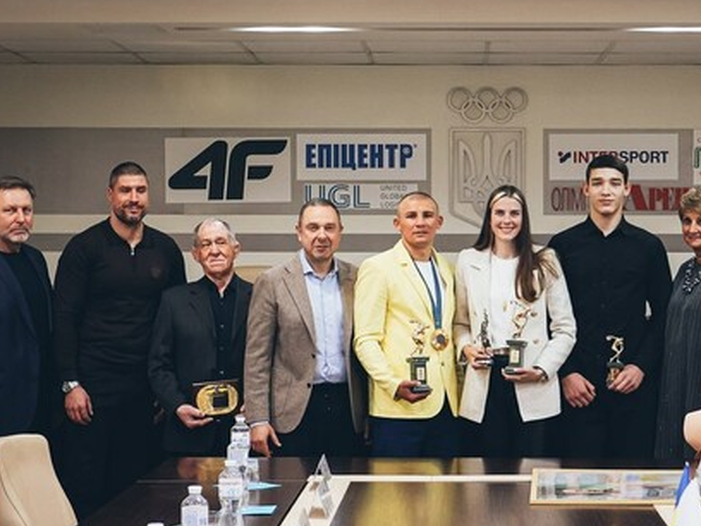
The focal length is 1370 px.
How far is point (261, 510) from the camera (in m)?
3.904
